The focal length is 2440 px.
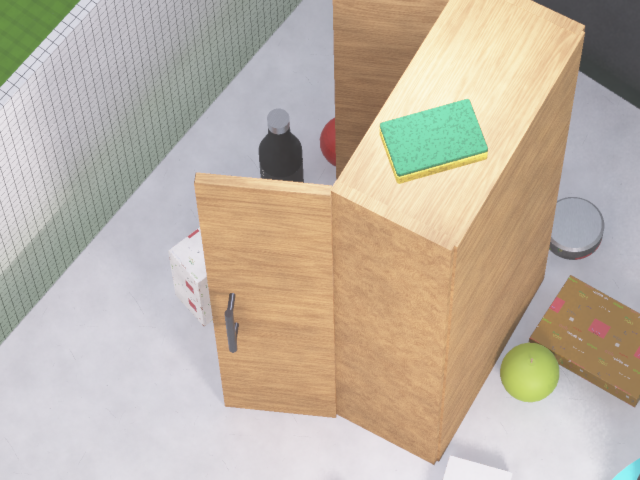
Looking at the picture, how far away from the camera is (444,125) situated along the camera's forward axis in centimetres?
269.5

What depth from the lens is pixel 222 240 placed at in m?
2.825

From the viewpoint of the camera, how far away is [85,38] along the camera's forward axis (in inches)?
126.65

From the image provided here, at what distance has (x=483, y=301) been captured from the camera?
2.995 meters

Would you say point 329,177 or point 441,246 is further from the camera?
point 329,177

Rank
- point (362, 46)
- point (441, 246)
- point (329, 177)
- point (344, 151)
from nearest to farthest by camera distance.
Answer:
1. point (441, 246)
2. point (362, 46)
3. point (344, 151)
4. point (329, 177)

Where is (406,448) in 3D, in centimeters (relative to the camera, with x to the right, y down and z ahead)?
(11.6, 28.0, 327.7)

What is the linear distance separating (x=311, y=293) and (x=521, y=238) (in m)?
0.290

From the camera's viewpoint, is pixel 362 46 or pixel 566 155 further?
pixel 566 155

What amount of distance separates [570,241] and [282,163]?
418 millimetres

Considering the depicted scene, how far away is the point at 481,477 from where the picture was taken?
3.241 m

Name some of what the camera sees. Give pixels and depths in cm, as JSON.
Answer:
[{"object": "bottle", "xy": [280, 150], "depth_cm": 328.8}, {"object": "box", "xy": [594, 338], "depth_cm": 331.5}]

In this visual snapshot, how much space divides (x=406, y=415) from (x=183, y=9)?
690mm

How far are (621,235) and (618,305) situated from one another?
0.413 feet

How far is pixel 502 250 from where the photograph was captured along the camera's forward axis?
294.8 cm

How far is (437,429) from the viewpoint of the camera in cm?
315.6

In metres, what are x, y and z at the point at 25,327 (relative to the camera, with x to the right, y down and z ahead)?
(-0.407, 0.121, 3.370)

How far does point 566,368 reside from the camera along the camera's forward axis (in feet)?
10.924
